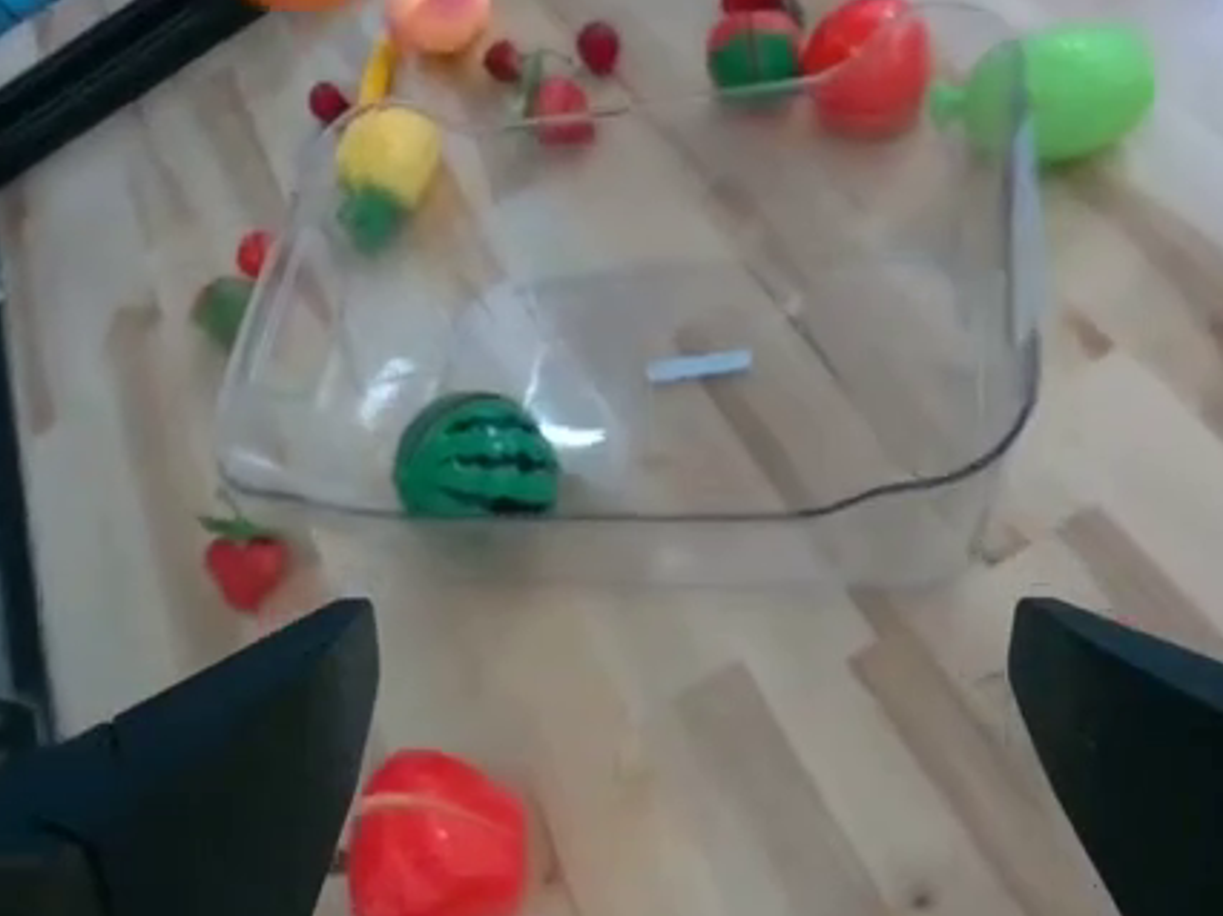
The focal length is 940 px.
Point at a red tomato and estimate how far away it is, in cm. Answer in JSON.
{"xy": [871, 38], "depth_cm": 38.2}
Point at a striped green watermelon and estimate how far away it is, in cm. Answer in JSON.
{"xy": [475, 455], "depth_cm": 33.3}
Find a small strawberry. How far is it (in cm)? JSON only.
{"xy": [595, 41], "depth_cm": 46.9}
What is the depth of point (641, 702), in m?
0.333
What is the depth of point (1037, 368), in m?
0.332
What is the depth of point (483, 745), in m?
0.344
